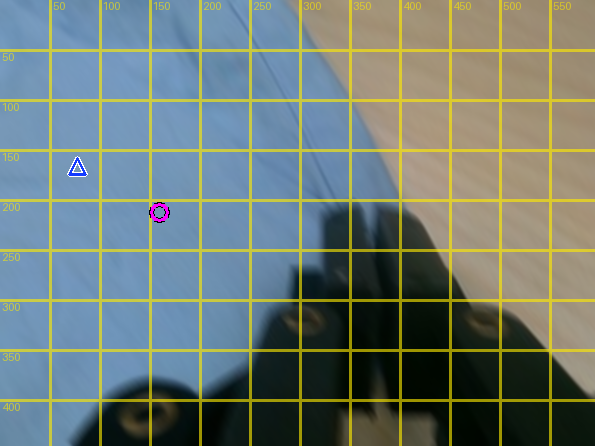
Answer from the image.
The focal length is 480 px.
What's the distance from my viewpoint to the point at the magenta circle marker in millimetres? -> 115 millimetres
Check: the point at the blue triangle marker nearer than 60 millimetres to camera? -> nope
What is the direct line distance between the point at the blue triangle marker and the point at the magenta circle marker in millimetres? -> 31 millimetres
